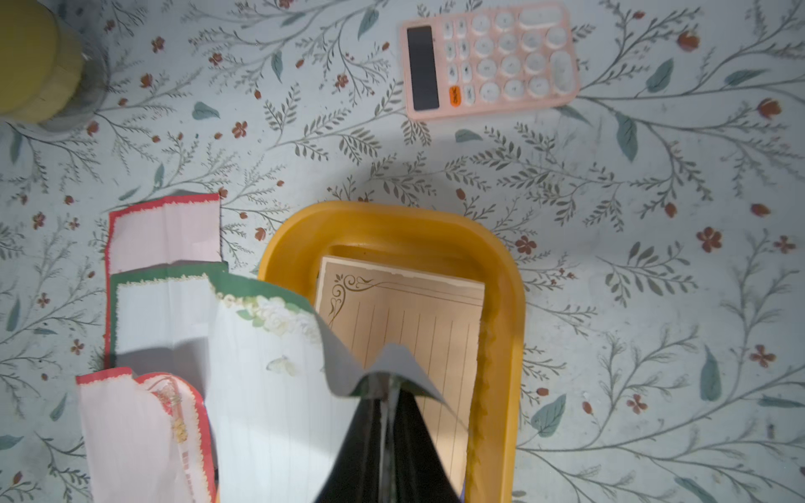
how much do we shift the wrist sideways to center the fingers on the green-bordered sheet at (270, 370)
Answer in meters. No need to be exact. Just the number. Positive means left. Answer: 0.05
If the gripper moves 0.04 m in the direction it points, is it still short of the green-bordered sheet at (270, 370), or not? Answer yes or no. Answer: No.
